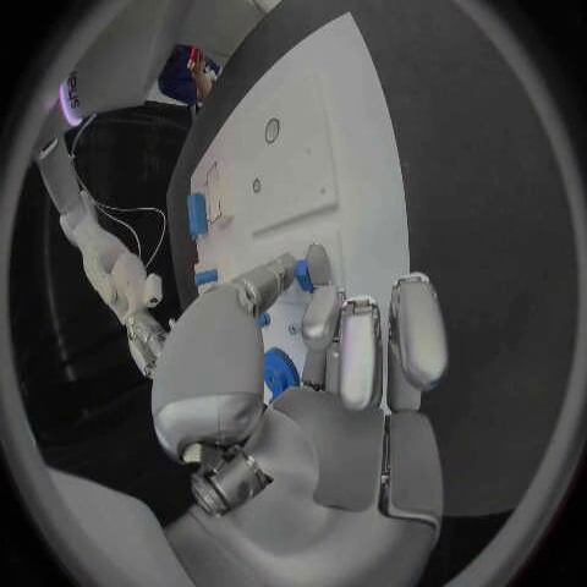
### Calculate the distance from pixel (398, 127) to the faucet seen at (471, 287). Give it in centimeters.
not found

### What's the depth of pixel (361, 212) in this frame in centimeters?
11

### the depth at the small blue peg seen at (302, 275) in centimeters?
13

